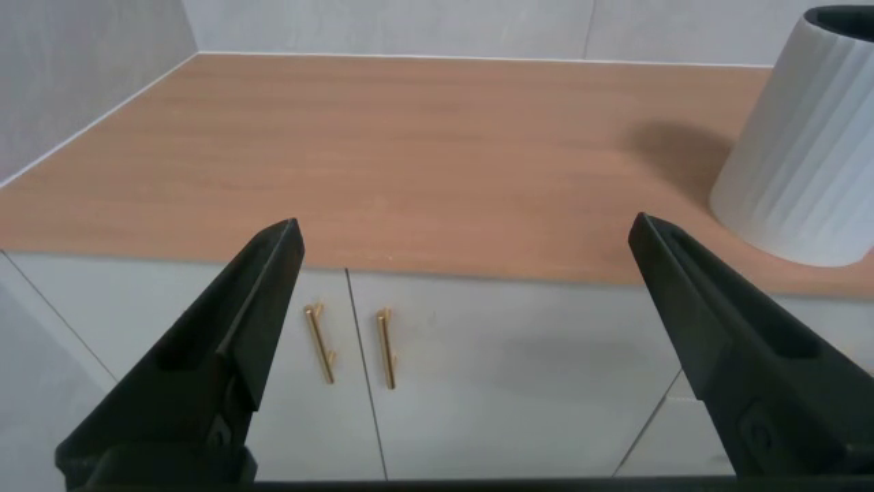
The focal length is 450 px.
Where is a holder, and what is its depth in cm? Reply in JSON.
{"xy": [806, 137], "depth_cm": 36.4}
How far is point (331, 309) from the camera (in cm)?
48.9
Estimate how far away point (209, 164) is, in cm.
55.2
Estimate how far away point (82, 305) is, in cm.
52.8
